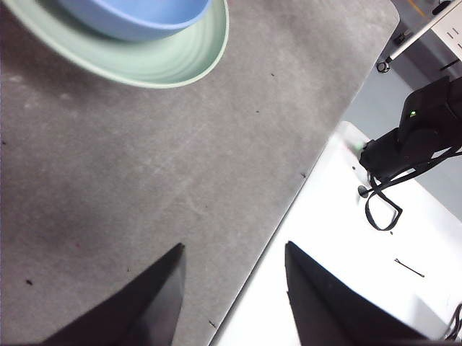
Q: Suppose the image is mirrored across its vertical midline. Is the strap at (x=371, y=211) then left or right of centre?
A: Left
Q: Which edge of the strap at (x=371, y=211), left or right as the camera sees it, should a person grab to hold it at the end farthest from the gripper?
A: Right
